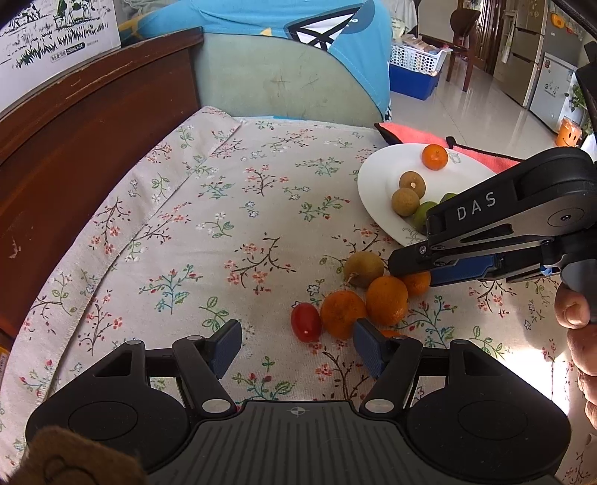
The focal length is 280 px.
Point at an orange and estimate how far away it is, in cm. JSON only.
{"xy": [343, 307], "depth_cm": 17.1}
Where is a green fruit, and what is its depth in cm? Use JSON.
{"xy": [419, 221], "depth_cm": 22.7}
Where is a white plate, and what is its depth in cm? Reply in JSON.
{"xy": [380, 172], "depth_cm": 28.9}
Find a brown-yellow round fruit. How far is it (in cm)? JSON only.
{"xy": [405, 199], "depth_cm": 23.7}
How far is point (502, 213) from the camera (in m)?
0.085
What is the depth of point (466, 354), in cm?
8.1
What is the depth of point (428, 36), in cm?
151.0
